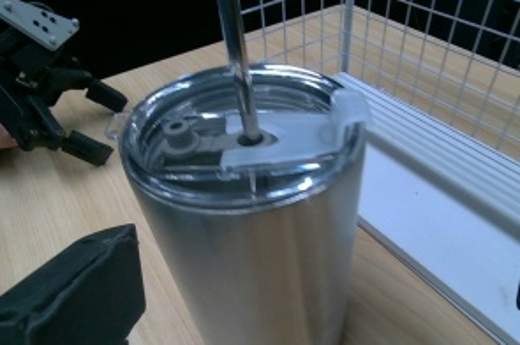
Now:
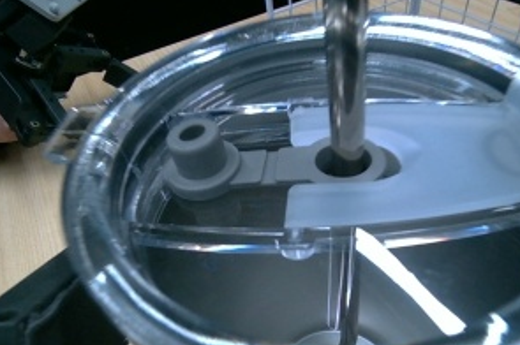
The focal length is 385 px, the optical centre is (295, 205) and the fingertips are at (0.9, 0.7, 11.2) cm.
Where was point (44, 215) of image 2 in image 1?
[38, 208]
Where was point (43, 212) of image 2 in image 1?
[37, 205]
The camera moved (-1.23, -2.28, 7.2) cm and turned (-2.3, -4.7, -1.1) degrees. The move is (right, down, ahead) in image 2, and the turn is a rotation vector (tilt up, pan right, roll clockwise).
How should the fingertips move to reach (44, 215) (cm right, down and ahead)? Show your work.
Same point in image 1: (38, 208)
Lens distortion: small
Corrected for the turn = (38, 208) rotated by (2.3, 4.7, 1.1) degrees = (81, 188)
Shift in x = 81 - 44 = 37 px
Pixels from centre = 81 - 295 = -214 px
Depth = (focal length * move right - pixels from centre * move ahead) / shift = (385 * (-1.23) - (-214) * 7.2) / 37 = (-473.55 - (-1540.8)) / 37 = 1067.25 / 37 = 28.8 cm
Right of the camera ~ -18.9 cm
Down from the camera ~ 0.8 cm
From the fingertips = (right, down, depth) - fingertips = (-18.9, 0.8, 28.8) - (0.9, 0.7, 11.2) = (-19.8, 0.1, 17.6) cm
Between the fingers? no
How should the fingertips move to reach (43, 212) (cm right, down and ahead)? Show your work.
Same point in image 1: (37, 205)
Lens distortion: small
Corrected for the turn = (37, 205) rotated by (2.3, 4.7, 1.1) degrees = (80, 185)
Shift in x = 80 - 43 = 37 px
Pixels from centre = 80 - 295 = -215 px
Depth = (focal length * move right - pixels from centre * move ahead) / shift = (385 * (-1.23) - (-215) * 7.2) / 37 = (-473.55 - (-1548)) / 37 = 1074.45 / 37 = 29.0 cm
Right of the camera ~ -19.2 cm
Down from the camera ~ 0.5 cm
From the fingertips = (right, down, depth) - fingertips = (-19.2, 0.5, 29.0) - (0.9, 0.7, 11.2) = (-20.1, -0.2, 17.8) cm
Between the fingers? no
